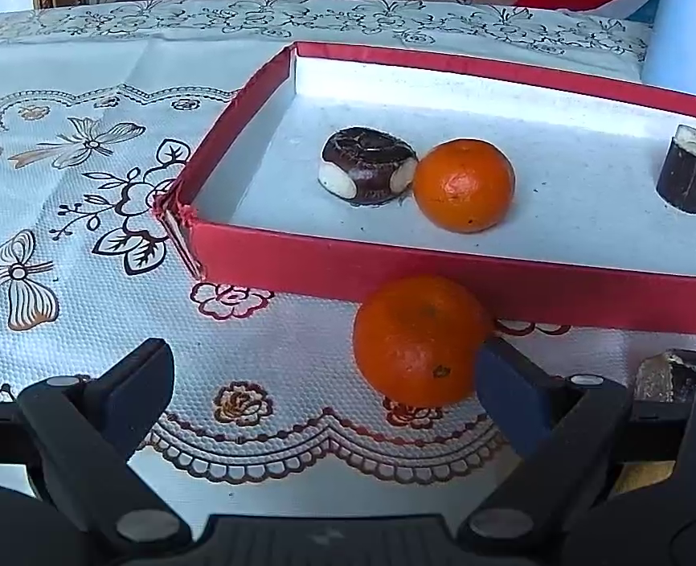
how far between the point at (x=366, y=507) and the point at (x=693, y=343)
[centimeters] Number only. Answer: 14.5
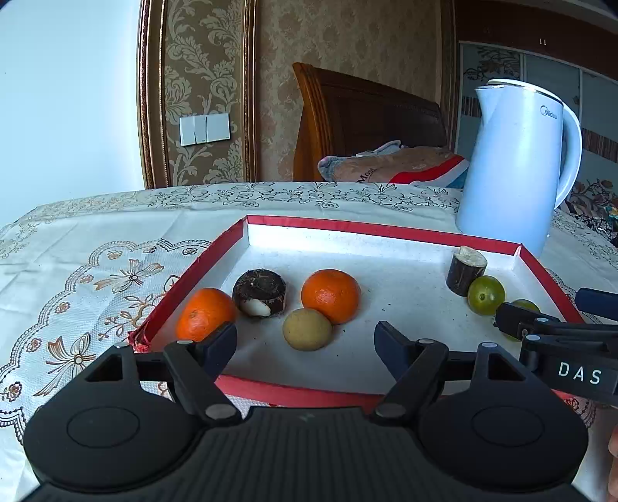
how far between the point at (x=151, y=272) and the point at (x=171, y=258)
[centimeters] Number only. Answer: 3.1
